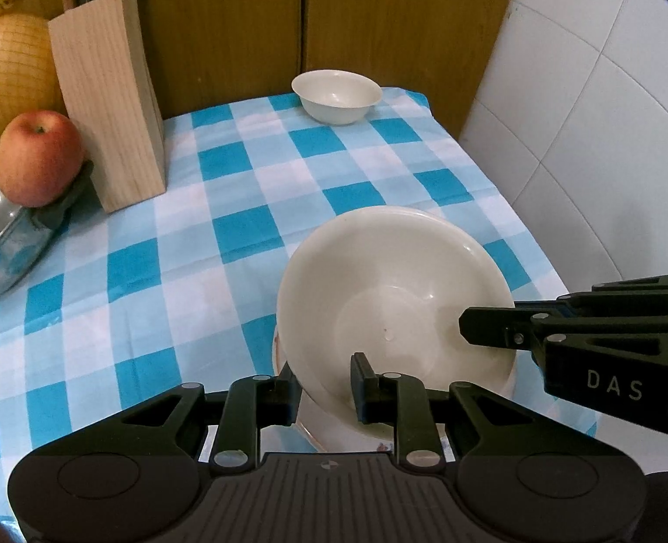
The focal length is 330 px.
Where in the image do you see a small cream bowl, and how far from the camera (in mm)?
[337, 96], 406 mm

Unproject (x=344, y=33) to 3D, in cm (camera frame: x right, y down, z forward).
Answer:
(1.6, -33.7, 37.0)

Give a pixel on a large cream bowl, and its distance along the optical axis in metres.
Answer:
(391,297), 0.180 metres

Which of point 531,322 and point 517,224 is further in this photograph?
point 517,224

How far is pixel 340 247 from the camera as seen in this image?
161 millimetres

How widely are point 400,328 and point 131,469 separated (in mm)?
149

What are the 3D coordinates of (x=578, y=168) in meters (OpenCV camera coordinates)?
(0.395, -0.172, 0.398)

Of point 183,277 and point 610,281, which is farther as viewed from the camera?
point 610,281

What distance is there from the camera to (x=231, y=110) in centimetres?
39.1

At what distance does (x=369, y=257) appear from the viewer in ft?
0.560

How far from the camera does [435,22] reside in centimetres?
38.4

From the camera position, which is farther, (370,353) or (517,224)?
(517,224)

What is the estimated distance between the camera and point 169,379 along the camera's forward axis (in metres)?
0.207

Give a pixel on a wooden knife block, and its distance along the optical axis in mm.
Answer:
[107,101], 207 mm

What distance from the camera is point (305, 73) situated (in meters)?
0.383

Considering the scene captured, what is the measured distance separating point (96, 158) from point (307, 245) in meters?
0.247

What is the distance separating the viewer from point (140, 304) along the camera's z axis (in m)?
0.235

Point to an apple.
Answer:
[38, 157]

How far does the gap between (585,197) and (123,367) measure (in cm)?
63.4

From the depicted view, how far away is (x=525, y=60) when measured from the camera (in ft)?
1.345

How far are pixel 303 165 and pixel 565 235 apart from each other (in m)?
0.458
